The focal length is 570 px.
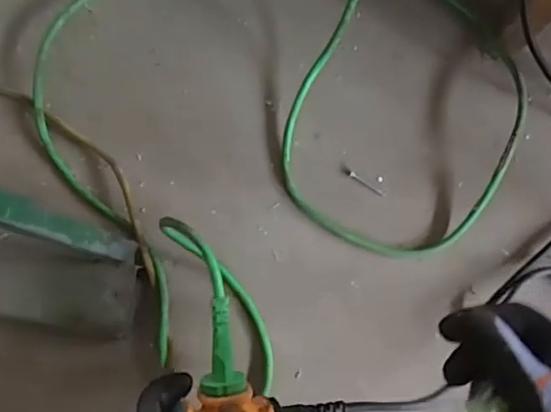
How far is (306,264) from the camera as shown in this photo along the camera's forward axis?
20.31 inches

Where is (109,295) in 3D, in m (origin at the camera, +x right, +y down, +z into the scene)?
(-0.138, 0.075, 0.478)

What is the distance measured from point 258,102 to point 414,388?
0.298m

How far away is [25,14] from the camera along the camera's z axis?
22.53 inches

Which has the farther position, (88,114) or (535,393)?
(88,114)

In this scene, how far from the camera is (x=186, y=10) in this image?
0.578 meters

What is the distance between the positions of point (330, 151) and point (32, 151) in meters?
0.278

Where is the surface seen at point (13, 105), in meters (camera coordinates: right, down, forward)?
(-0.252, -0.097, 0.551)

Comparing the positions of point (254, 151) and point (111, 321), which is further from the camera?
point (254, 151)

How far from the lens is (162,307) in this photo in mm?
498

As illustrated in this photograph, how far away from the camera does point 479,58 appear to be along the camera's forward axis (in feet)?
1.842

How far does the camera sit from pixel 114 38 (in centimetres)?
56.2

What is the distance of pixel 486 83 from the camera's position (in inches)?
22.02

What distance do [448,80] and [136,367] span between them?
1.282 ft

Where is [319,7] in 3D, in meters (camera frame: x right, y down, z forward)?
(0.044, -0.196, 0.569)

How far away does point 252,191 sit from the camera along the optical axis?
537 millimetres

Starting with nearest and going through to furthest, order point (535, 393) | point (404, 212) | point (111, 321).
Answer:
point (535, 393)
point (111, 321)
point (404, 212)

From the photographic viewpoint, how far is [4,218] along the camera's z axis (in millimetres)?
339

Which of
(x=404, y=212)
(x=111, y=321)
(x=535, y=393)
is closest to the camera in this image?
(x=535, y=393)

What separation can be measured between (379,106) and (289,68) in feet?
0.309

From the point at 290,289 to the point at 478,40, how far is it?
30.7 cm

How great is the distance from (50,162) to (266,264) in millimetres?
222
